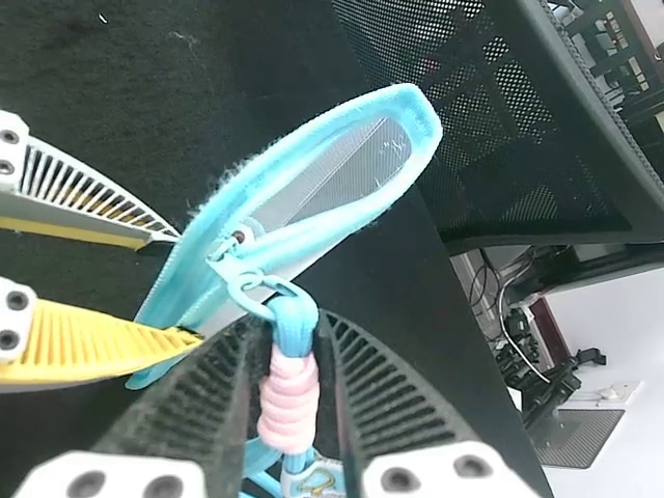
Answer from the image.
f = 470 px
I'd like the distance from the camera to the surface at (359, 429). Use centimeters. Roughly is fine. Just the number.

9

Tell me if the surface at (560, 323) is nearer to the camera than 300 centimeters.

Yes

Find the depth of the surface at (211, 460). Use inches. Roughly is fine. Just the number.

3

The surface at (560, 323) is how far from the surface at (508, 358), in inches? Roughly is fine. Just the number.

9

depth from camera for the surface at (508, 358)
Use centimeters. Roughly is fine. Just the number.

132

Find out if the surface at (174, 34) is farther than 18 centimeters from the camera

Yes

